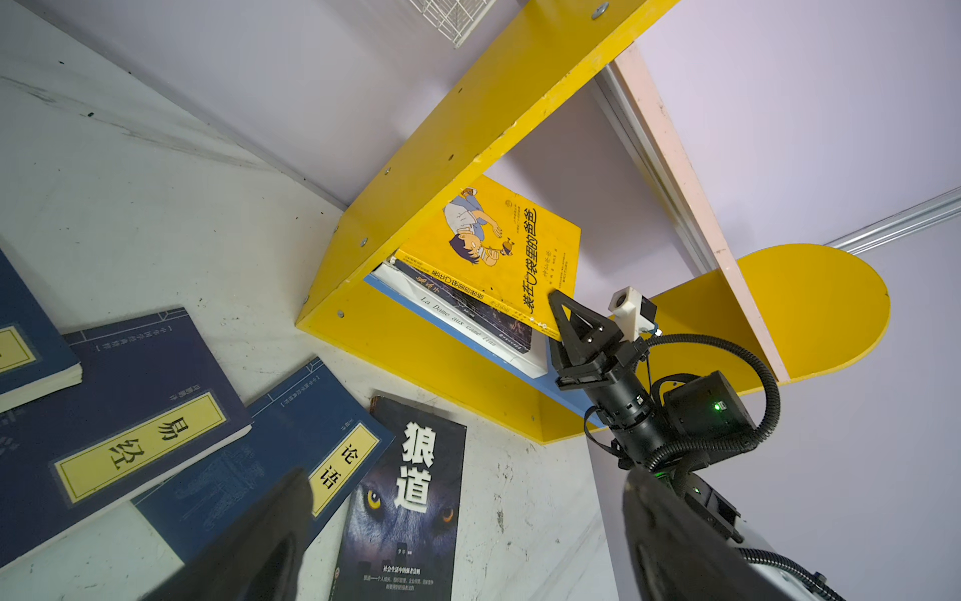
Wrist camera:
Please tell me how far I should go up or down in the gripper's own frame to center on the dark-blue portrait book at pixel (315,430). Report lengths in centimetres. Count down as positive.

19.3

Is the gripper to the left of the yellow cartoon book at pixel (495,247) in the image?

Yes.

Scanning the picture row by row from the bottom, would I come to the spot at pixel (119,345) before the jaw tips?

No.

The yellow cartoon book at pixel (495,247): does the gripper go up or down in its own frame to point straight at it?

down

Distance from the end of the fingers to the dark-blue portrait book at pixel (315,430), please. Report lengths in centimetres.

32.3

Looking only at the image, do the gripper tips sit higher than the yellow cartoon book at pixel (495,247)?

No.

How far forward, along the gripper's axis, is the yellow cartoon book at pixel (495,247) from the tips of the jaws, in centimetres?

30.6

